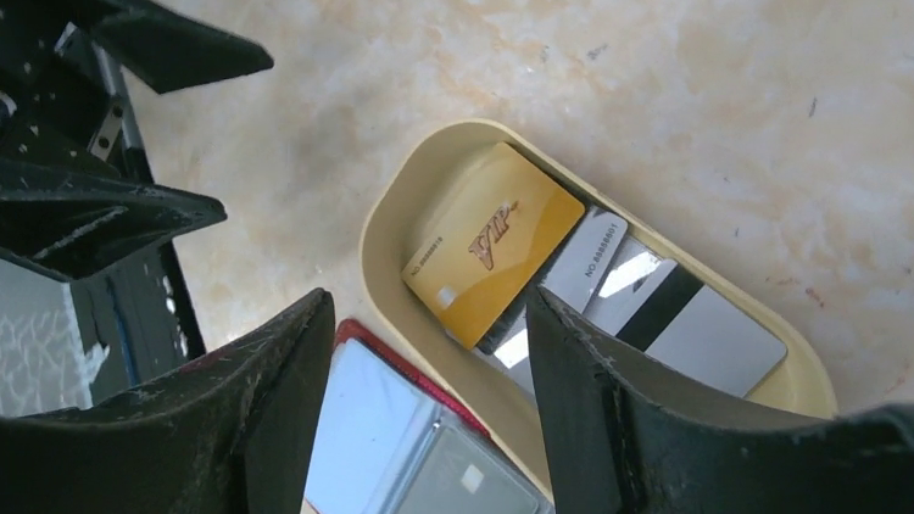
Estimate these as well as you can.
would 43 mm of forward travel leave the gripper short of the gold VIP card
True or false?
True.
